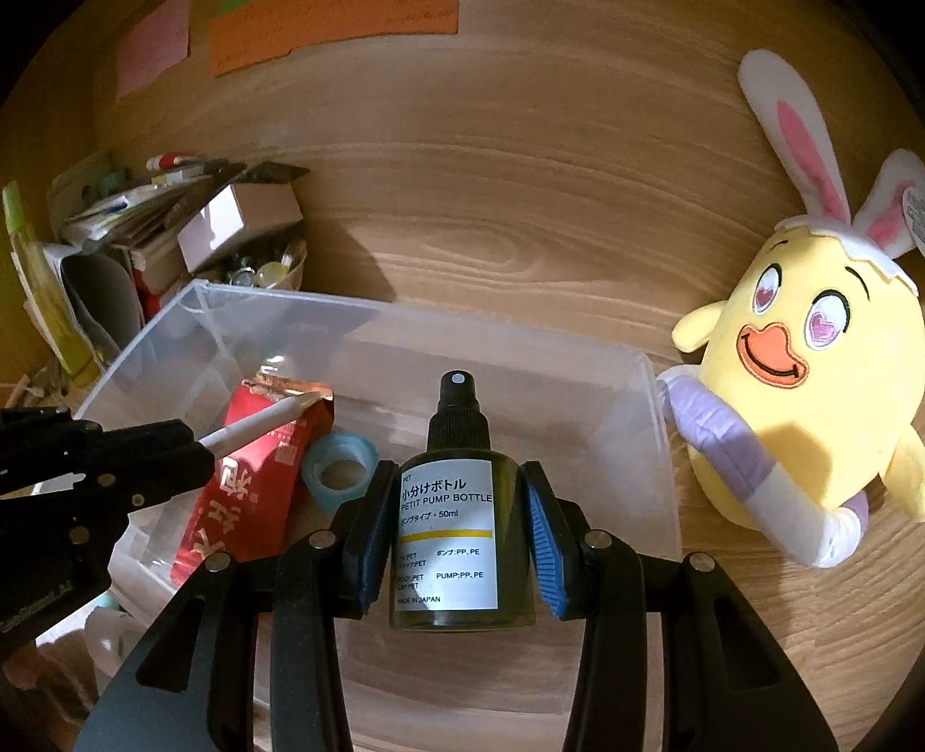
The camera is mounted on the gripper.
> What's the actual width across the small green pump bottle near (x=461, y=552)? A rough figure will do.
Approx. 4 centimetres.
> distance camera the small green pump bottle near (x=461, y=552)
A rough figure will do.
Approx. 8 centimetres.
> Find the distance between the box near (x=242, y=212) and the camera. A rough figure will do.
Approx. 18 centimetres.
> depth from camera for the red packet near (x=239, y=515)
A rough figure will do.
Approx. 14 centimetres.
